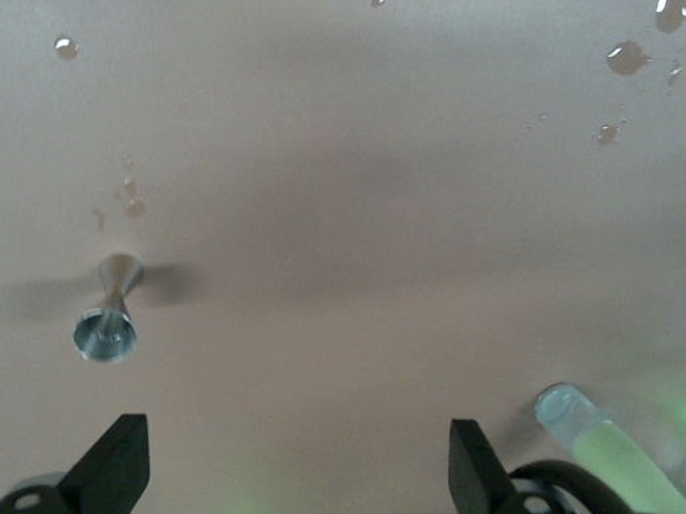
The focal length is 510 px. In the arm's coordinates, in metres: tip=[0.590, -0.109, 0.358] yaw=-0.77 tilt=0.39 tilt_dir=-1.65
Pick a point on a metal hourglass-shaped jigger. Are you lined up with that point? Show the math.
Metal hourglass-shaped jigger: at (106, 317)
Spot straight below the gripper: (223, 178)
Error right in the picture ≈ -0.104 m
Error up in the picture ≈ -0.076 m
Picture right, in the arm's axes = (cos(yaw), sin(yaw)) = (cos(-0.77), sin(-0.77)) = (0.718, -0.696)
Picture up, in the arm's axes = (-sin(yaw), cos(yaw)) = (0.696, 0.718)
Move = error right × picture right + error up × picture up = -0.104 × (0.718, -0.696) + (-0.076) × (0.696, 0.718) = (-0.128, 0.018) m
Goal = tip + move = (0.590, -0.109) + (-0.128, 0.018) = (0.462, -0.091) m
Length of the move = √((-0.128)² + 0.018²) = 0.129 m
Lined up (within 0.02 m)? 0.129 ≥ 0.02, so no
